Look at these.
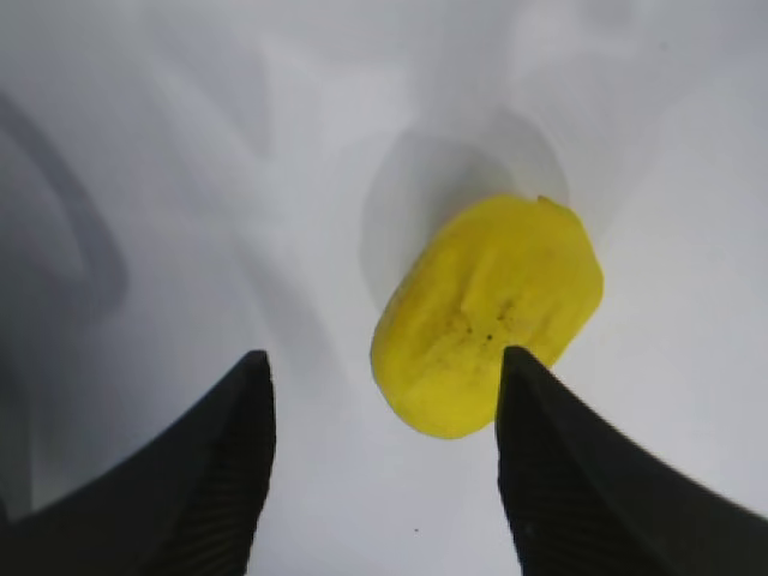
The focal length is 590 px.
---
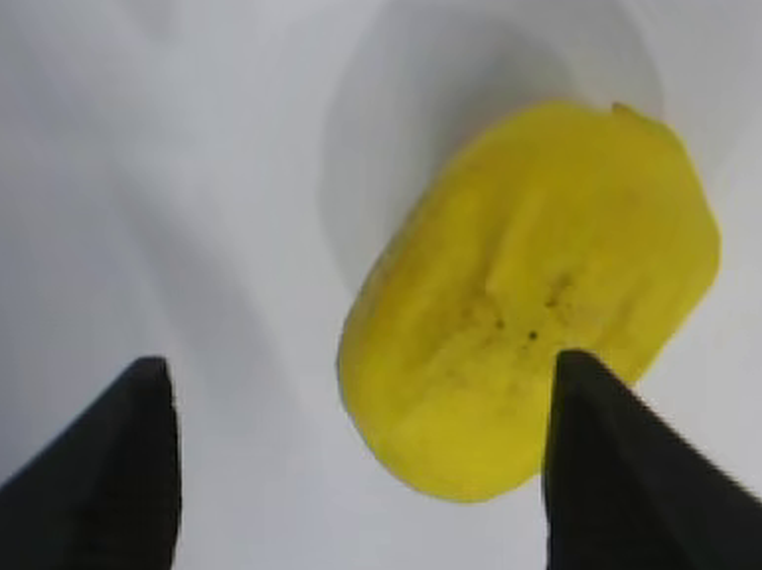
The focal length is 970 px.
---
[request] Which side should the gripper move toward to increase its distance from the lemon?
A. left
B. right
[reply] A. left
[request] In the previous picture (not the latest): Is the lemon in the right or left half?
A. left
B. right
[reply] B. right
